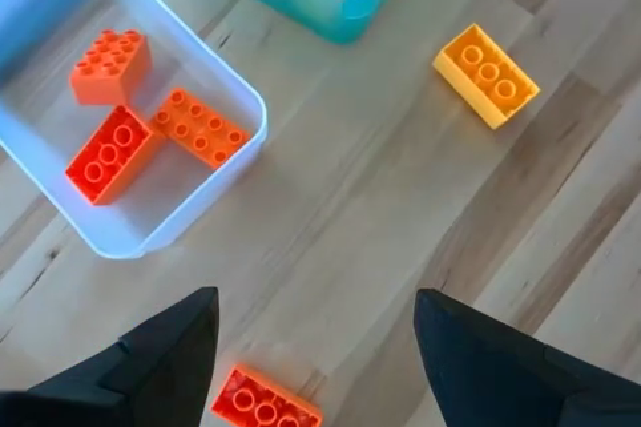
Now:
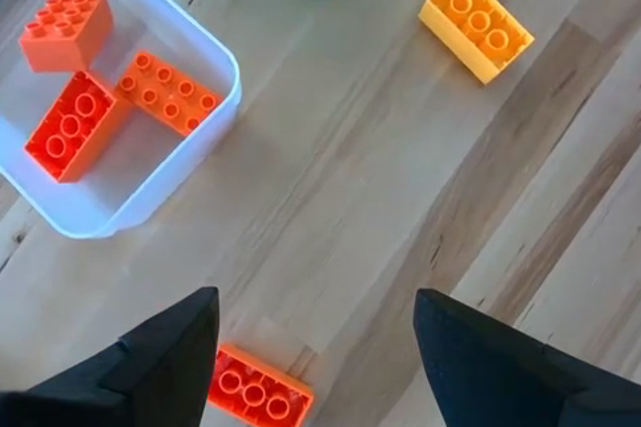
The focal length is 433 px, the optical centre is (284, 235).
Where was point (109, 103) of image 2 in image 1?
[145, 135]
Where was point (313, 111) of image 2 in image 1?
[331, 148]
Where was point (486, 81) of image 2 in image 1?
[494, 127]
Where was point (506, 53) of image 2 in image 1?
[513, 102]
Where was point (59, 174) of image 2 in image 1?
[94, 198]
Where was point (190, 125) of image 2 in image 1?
[217, 158]
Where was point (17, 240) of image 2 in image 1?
[51, 256]
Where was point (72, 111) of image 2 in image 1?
[110, 140]
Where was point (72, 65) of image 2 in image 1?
[114, 100]
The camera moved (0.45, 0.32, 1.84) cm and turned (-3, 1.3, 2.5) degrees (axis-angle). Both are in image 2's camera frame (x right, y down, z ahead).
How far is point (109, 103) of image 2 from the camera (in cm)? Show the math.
In image 1: (145, 135)
Lens distortion: small
Without the rotation = (145, 135) rotated by (3, -1.3, -2.5) degrees = (127, 116)
Disparity in x = 127 - 109 = 18 px
Pixels from centre = 127 - 284 = -157 px
Depth = (focal length * move right - pixels from centre * move ahead) / disparity = (433 * 0.45 - (-157) * 1.84) / 18 = (194.85 - (-288.88)) / 18 = 483.73 / 18 = 26.9 cm
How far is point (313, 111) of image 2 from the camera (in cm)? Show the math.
In image 1: (331, 148)
Lens distortion: small
Without the rotation = (331, 148) rotated by (3, -1.3, -2.5) degrees = (317, 123)
Disparity in y = 123 - 111 = 12 px
Pixels from centre = 123 - 235 = -112 px
Depth = (focal length * move down - pixels from centre * move ahead) / disparity = (433 * 0.32 - (-112) * 1.84) / 12 = (138.56 - (-206.08)) / 12 = 344.64 / 12 = 28.7 cm
